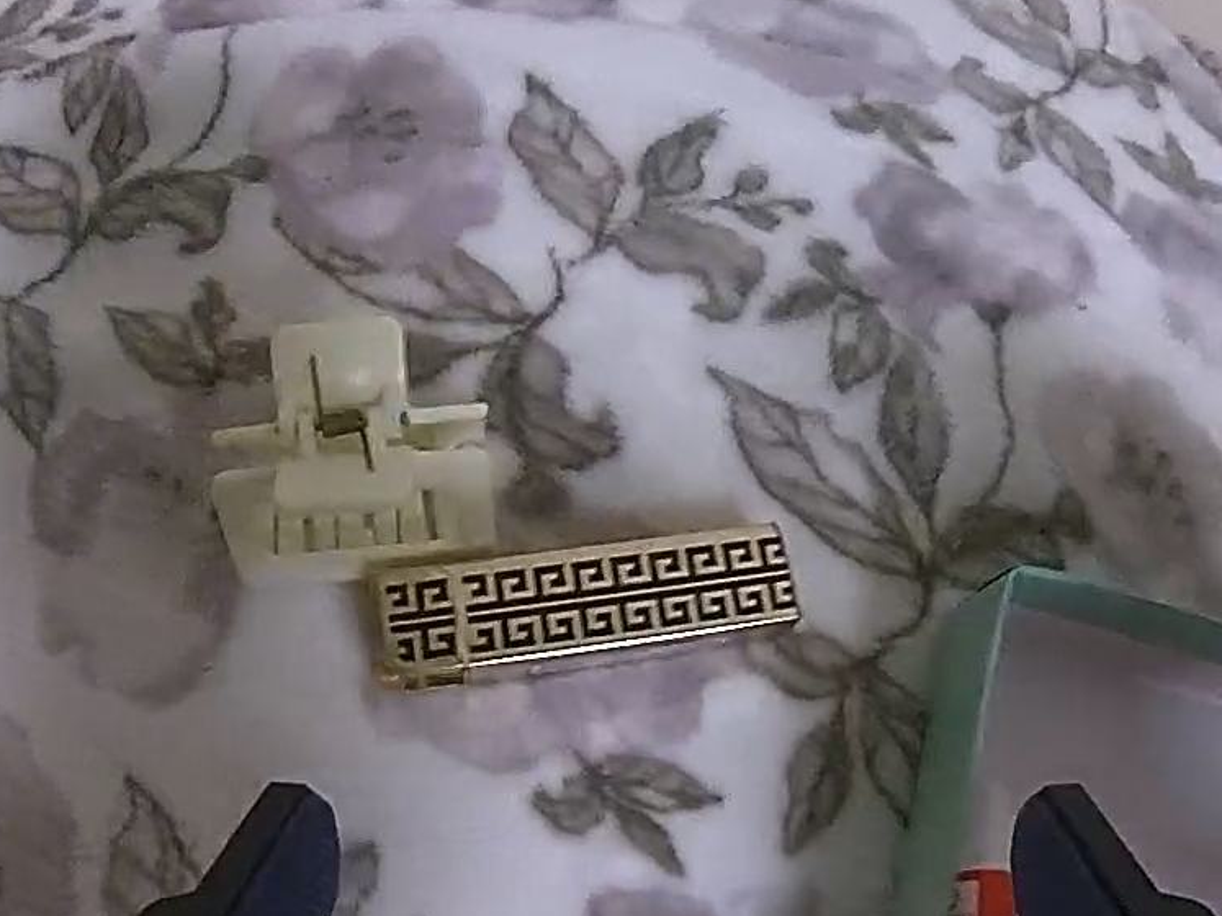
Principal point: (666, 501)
With the camera at the origin and axes x forward, y left, z up, what are the coordinates of the gold-and-black patterned bar in cm?
Answer:
(18.5, 1.5, -1.5)
